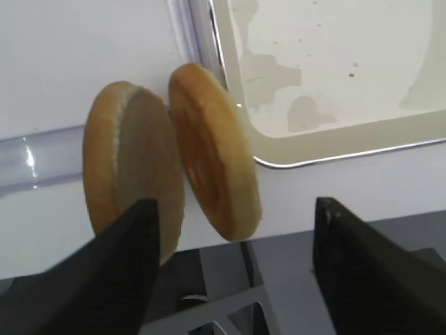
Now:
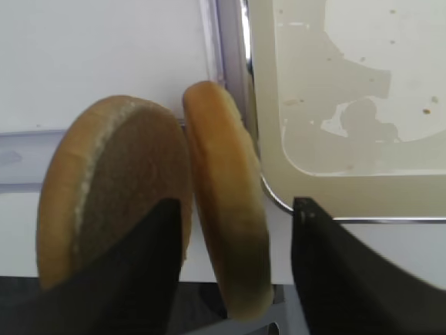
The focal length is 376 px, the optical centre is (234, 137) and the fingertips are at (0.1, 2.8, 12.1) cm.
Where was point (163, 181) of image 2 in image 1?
[161, 152]
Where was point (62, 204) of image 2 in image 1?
[102, 152]
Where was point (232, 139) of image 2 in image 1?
[219, 96]
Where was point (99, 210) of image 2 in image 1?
[125, 161]
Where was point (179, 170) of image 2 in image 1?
[170, 146]
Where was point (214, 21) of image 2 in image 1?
[183, 23]
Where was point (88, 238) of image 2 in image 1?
[122, 180]
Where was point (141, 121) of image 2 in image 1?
[141, 99]
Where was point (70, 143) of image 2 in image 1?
[98, 111]
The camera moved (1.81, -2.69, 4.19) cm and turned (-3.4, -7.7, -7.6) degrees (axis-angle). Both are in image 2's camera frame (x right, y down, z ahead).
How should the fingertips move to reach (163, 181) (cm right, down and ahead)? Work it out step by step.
Same point in image 1: (161, 152)
Lens distortion: small
Without the rotation = (161, 152) rotated by (3.4, 7.7, 7.6) degrees = (212, 123)
Parallax in y = 123 - 181 = -58 px
Pixels from centre = 123 - 137 = -14 px
Depth = (focal length * move down - pixels from centre * move ahead) / parallax = (376 * (-2.69) - (-14) * 4.19) / (-58) = (-1011.44 - (-58.66)) / (-58) = -952.78 / (-58) = 16.4 cm
Right of the camera = (x - centre x) * depth / focal length = (163 - 234) * 16.4 / 376 = -3.1 cm
Down from the camera = (y - centre y) * depth / focal length = (181 - 137) * 16.4 / 376 = 1.9 cm
From the fingertips = (right, down, depth) - fingertips = (-3.1, 1.9, 16.4) - (0.1, 2.8, 12.1) = (-3.2, -0.9, 4.3) cm
Would closing now pinch that exact spot? no
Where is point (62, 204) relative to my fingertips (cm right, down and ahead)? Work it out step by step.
Same point in image 1: (102, 152)
Lens distortion: small
Without the rotation = (102, 152) rotated by (3.4, 7.7, 7.6) degrees = (157, 116)
Parallax in x = 157 - 62 = 95 px
Pixels from centre = 157 - 234 = -77 px
Depth = (focal length * move right - pixels from centre * move ahead) / parallax = (376 * 1.81 - (-77) * 4.19) / 95 = (680.56 - (-322.63)) / 95 = 1003.19 / 95 = 10.6 cm
Right of the camera = (x - centre x) * depth / focal length = (62 - 234) * 10.6 / 376 = -4.8 cm
Down from the camera = (y - centre y) * depth / focal length = (204 - 137) * 10.6 / 376 = 1.9 cm
From the fingertips = (right, down, depth) - fingertips = (-4.8, 1.9, 10.6) - (0.1, 2.8, 12.1) = (-4.9, -0.9, -1.5) cm
Would closing now pinch that exact spot? maybe
